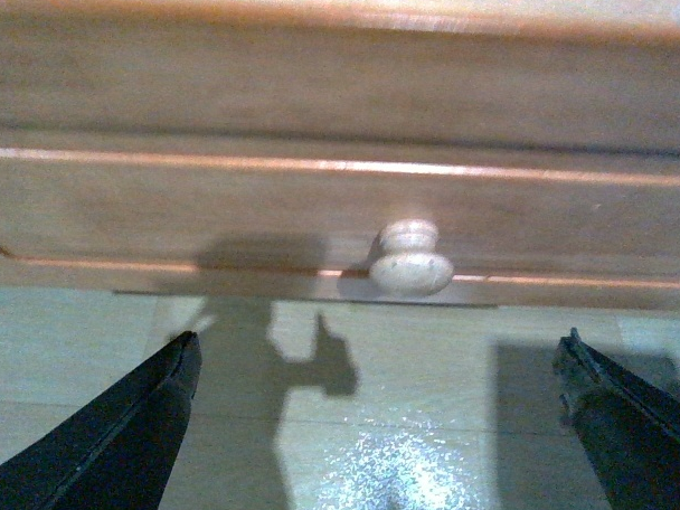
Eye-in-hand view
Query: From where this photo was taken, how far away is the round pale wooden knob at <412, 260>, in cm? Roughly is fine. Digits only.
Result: 12
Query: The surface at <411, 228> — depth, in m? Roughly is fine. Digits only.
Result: 0.12
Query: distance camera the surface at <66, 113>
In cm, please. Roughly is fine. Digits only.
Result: 9
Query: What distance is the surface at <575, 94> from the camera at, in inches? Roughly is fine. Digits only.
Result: 3
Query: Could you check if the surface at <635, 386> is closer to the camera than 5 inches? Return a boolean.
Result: True
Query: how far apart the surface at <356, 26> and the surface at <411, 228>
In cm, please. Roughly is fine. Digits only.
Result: 6
